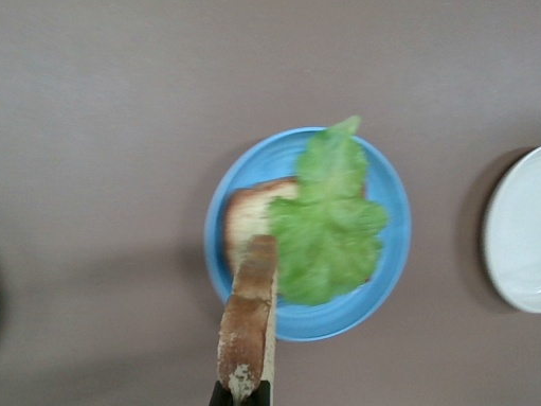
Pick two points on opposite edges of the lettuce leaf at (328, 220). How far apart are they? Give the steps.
True size ≈ 14.9 cm
Endpoints: (316, 134), (339, 294)
Size in the image = sqrt((339 - 316)^2 + (294 - 134)^2) = 162 px
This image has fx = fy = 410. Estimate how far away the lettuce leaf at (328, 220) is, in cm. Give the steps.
Distance from the camera = focal length * true size / size in the image = 410 * 14.9 / 162 = 37.7 cm
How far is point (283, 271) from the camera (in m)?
0.370
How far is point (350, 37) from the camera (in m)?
0.377
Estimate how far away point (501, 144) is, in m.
0.447
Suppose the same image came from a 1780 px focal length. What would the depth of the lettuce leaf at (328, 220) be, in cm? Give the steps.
Distance from the camera = focal length * true size / size in the image = 1780 * 14.9 / 162 = 163.7 cm
